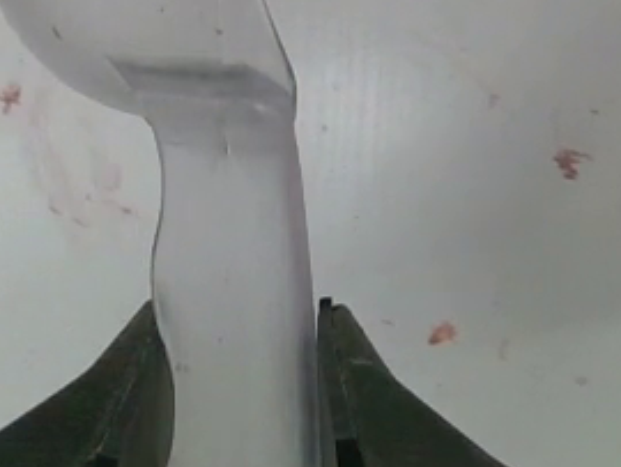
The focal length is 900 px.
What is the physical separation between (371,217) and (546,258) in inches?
3.51

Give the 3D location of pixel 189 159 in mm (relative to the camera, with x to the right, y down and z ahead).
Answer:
(-20, -12, 149)

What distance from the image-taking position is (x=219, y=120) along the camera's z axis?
149 mm

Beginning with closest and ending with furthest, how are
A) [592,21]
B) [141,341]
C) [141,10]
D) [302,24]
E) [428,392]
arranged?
[141,341] → [141,10] → [302,24] → [592,21] → [428,392]

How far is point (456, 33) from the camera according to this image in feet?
1.129

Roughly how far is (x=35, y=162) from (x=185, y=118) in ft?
0.606

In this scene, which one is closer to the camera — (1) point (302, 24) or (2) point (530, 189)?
(1) point (302, 24)

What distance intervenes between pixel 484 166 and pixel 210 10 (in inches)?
9.46

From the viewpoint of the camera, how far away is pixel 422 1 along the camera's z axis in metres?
0.334

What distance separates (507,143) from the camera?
372mm

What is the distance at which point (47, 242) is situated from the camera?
330 mm

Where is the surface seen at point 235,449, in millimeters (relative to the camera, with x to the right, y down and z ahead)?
(-12, 33, 139)

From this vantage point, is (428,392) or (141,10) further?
(428,392)

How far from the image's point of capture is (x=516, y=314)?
0.412 metres

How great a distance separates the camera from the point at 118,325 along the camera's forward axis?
35.3cm

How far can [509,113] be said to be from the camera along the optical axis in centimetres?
36.6

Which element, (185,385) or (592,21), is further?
(592,21)

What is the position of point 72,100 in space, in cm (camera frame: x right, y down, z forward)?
(-8.3, -4.7, 31.2)

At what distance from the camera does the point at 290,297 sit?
147 millimetres

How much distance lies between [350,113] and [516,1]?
0.254 feet

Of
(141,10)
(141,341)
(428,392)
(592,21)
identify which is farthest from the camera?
(428,392)

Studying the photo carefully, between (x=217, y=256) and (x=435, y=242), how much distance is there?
9.67 inches
